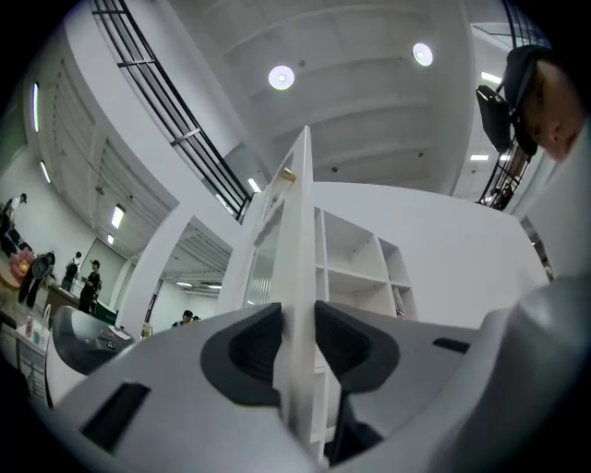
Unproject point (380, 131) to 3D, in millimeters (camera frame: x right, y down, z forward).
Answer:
(2546, -3243, 3251)

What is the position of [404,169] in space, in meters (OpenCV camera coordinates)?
(3.801, -2.447, 3.956)

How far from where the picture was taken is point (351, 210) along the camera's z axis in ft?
4.934

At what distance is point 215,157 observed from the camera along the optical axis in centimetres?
207.6

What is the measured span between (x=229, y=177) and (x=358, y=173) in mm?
4054

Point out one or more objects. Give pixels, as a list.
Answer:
- cabinet door (299, 222)

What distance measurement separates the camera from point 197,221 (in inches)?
59.25

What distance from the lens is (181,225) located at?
4.118 feet

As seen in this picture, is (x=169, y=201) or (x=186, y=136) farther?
(x=186, y=136)

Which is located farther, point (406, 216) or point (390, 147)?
point (390, 147)

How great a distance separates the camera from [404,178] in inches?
165.21

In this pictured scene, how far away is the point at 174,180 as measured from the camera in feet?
3.813

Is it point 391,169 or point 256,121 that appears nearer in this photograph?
point 256,121

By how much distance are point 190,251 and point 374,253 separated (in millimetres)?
2712

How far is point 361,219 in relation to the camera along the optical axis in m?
1.338

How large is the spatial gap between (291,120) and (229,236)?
11.523 feet

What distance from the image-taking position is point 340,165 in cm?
422.9

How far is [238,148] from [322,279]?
3.809 metres
